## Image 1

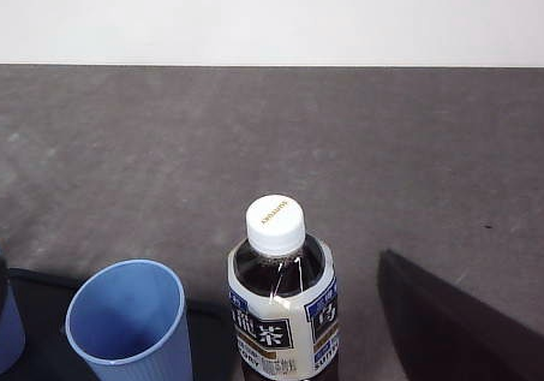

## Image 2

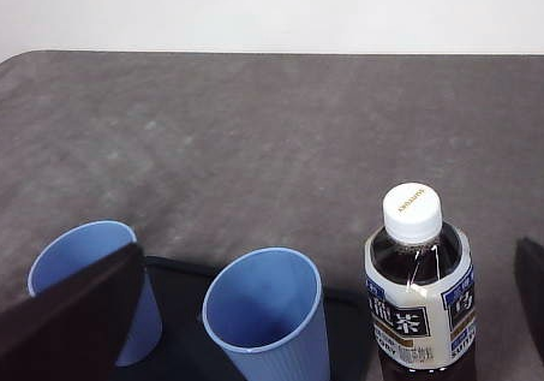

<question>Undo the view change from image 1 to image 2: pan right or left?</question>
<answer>Right.</answer>
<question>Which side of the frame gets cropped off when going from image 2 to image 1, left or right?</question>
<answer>Left.</answer>
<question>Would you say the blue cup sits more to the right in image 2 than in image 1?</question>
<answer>Yes.</answer>
